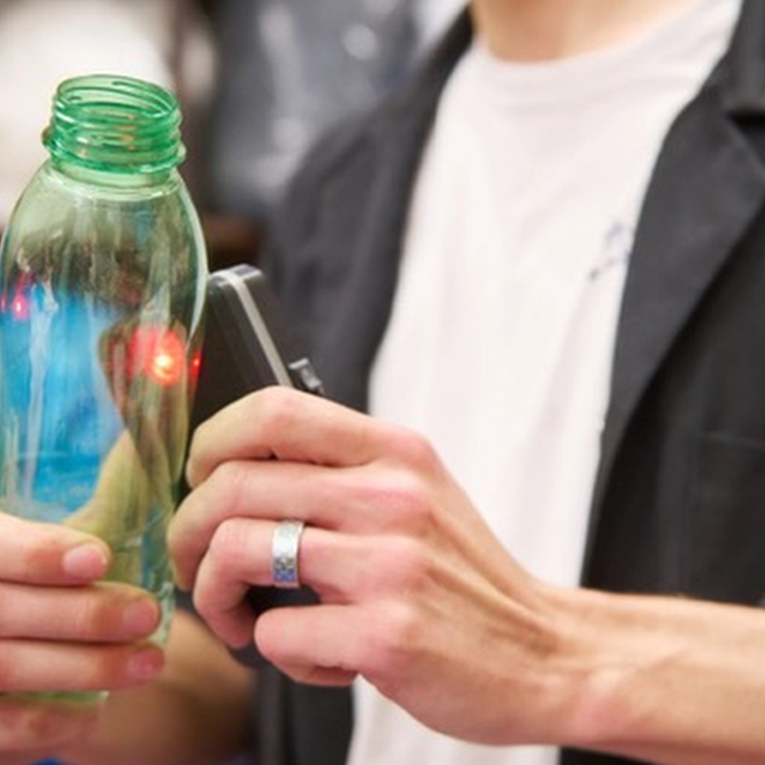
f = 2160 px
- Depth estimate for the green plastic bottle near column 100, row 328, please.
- I'd estimate 614 millimeters.
